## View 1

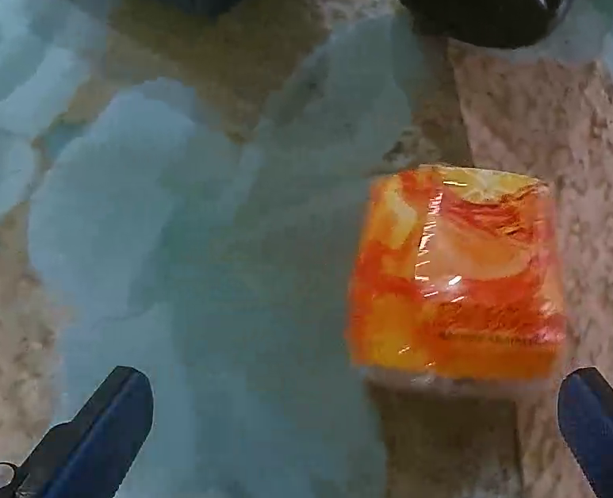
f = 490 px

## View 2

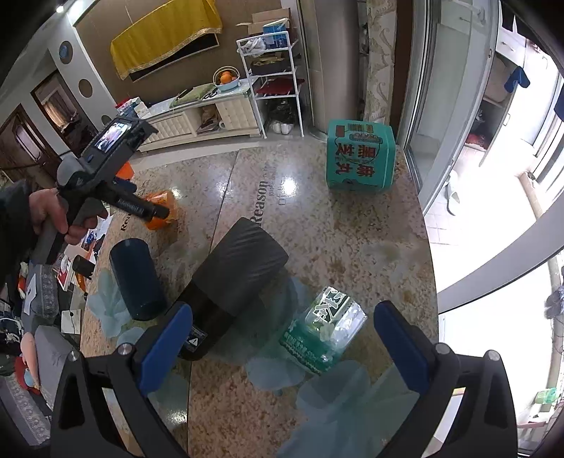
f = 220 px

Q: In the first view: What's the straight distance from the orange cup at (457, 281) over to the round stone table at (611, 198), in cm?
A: about 11.7cm
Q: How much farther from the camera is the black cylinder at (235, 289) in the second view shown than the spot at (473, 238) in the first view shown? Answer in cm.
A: 9.9cm
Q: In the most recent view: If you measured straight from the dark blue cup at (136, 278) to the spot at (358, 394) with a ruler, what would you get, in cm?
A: about 33.2cm
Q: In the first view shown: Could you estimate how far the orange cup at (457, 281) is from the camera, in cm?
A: about 11.7cm
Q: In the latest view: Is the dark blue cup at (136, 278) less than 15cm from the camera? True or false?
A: false
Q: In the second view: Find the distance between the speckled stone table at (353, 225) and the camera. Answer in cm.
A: about 30.2cm
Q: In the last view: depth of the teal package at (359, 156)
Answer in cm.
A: about 25.1cm
